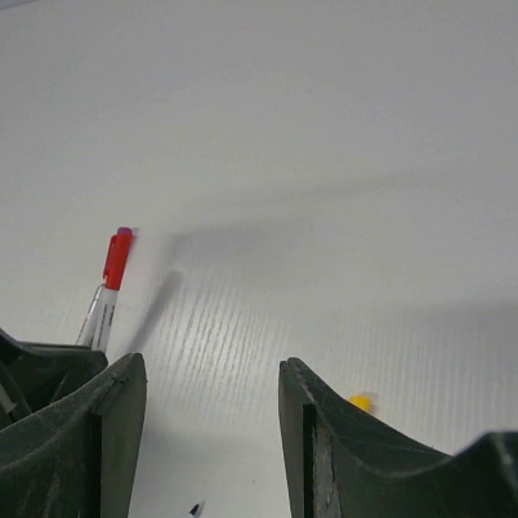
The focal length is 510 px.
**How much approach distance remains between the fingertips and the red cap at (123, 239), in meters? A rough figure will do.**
about 0.22 m

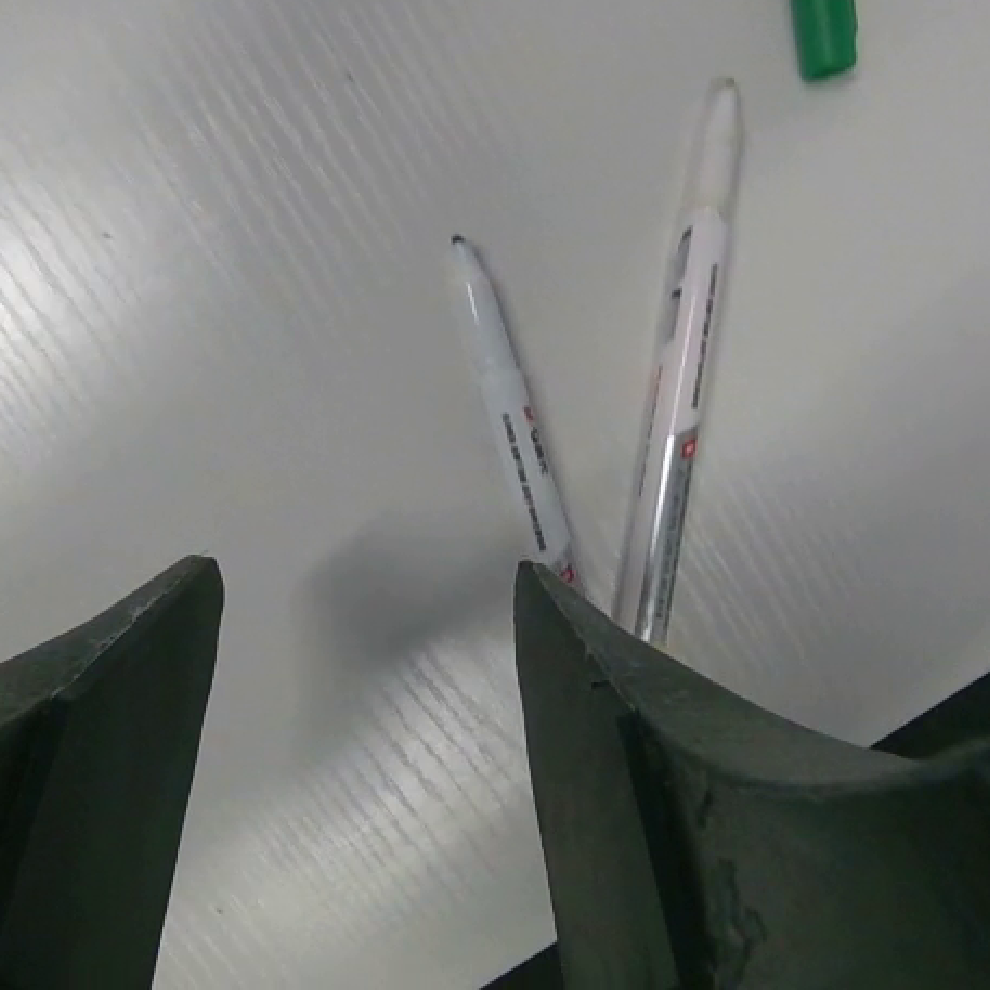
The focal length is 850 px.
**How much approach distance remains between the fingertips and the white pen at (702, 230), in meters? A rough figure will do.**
about 0.07 m

